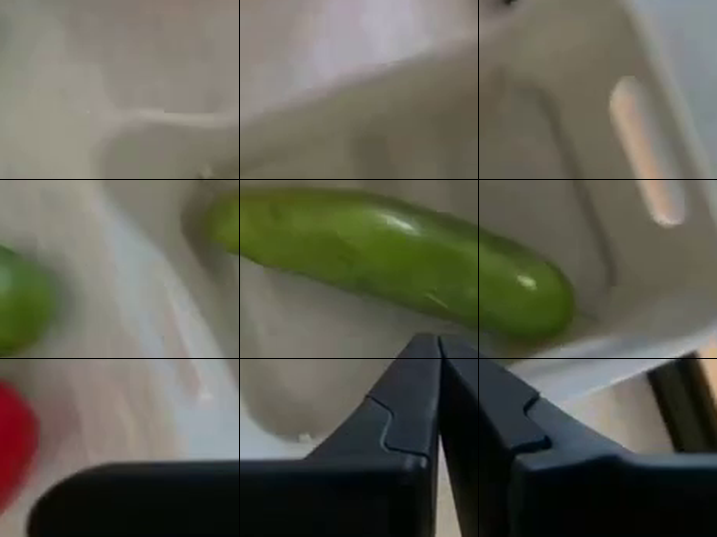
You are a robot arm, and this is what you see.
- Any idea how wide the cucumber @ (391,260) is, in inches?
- 1.6 inches.
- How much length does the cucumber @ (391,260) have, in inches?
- 6.1 inches.
